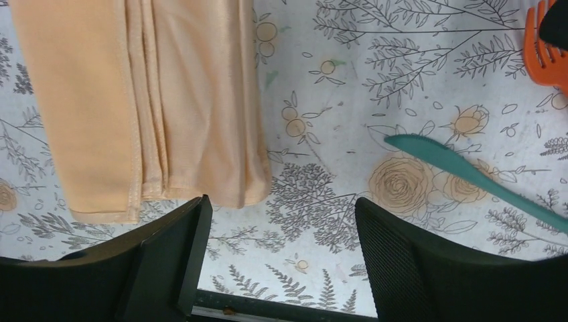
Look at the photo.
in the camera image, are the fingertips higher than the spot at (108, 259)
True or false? True.
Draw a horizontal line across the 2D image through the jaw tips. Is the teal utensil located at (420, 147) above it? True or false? True.
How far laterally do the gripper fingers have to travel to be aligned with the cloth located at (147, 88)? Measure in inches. About 3.5 in left.
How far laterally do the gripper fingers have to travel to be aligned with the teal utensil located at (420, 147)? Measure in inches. About 3.4 in right.
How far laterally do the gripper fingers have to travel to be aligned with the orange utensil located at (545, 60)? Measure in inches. About 5.6 in right.
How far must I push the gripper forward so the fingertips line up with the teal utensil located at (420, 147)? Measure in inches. 1.6 in ahead.
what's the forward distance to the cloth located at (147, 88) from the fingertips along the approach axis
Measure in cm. About 7.7 cm.
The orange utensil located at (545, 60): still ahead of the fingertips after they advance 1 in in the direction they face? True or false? True.
